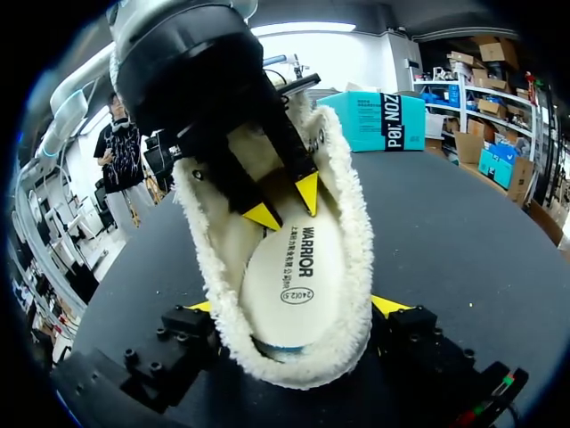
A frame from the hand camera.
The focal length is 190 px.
| depth of the shoe near x=356, y=258 (metres) | 0.078 |
| depth of the spot at x=427, y=176 (metres) | 0.258 |
| depth of the spot at x=255, y=350 (metres) | 0.061 |
| depth of the spot at x=409, y=206 (metres) | 0.190 |
| depth of the spot at x=158, y=320 (metres) | 0.107 |
| depth of the spot at x=167, y=308 (metres) | 0.117 |
